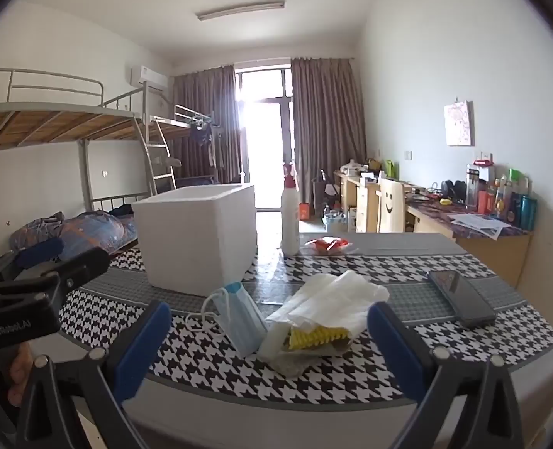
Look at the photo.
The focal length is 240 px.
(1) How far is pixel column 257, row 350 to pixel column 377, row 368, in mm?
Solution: 140
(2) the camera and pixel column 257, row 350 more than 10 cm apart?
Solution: Yes
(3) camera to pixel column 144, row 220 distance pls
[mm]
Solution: 346
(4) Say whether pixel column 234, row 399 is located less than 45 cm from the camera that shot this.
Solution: Yes
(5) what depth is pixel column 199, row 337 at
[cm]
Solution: 27
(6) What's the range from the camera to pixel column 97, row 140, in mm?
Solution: 2128
